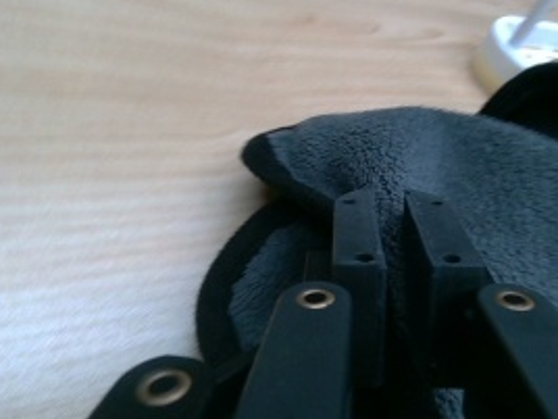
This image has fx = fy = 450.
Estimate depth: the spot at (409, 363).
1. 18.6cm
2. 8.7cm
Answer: 2. 8.7cm
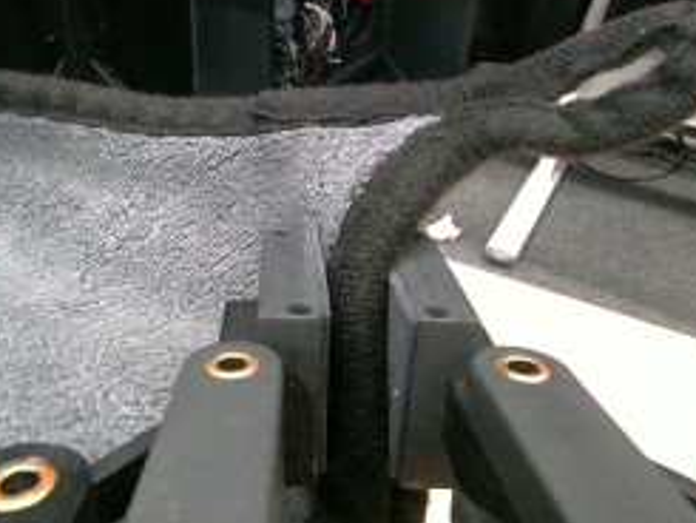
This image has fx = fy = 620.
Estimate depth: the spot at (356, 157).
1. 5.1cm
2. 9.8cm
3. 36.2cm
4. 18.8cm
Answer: 2. 9.8cm
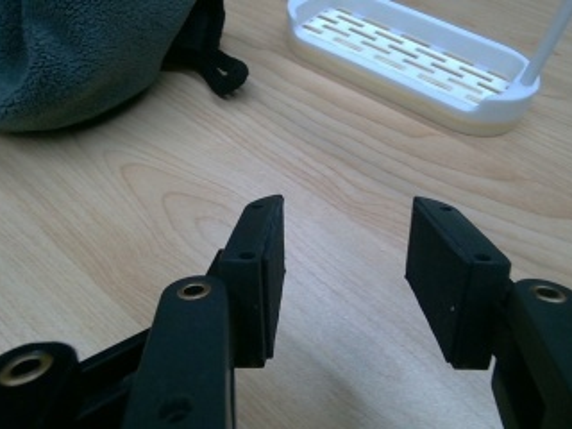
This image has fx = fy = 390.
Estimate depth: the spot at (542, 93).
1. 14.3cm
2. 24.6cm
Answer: 2. 24.6cm
